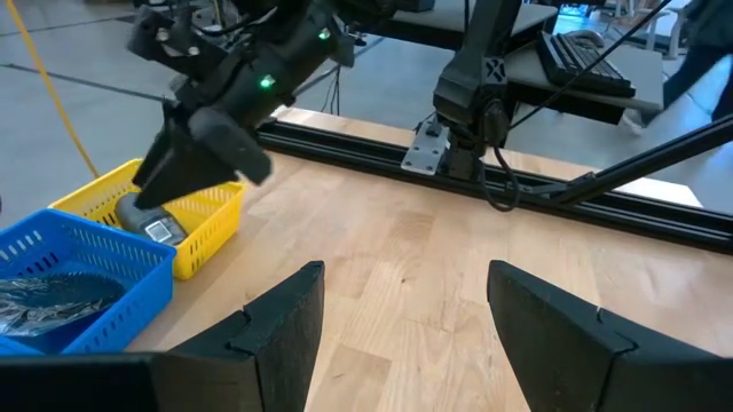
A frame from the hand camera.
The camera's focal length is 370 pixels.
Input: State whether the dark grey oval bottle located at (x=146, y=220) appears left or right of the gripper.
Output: Left
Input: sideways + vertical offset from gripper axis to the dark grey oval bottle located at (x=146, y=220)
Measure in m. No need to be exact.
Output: 0.23 m to the left; 0.08 m down
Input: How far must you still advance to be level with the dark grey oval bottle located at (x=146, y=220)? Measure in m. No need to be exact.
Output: ~0.24 m
